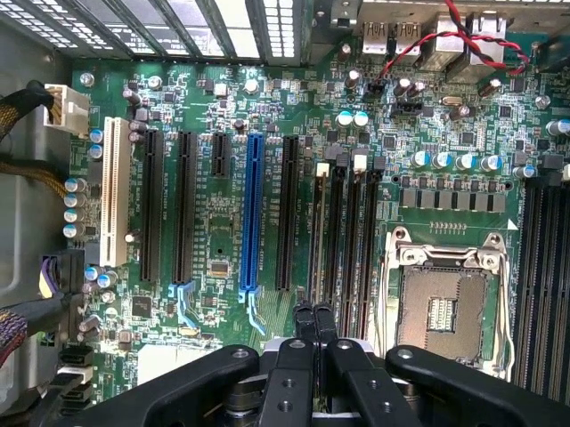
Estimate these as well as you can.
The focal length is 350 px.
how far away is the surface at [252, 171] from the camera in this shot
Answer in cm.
20.1
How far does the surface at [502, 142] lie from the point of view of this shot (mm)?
205
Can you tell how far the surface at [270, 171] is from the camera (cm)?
21.0
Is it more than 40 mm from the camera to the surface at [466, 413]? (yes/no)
yes
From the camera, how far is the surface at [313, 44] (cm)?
21.2
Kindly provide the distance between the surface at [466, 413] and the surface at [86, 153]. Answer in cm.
22.6
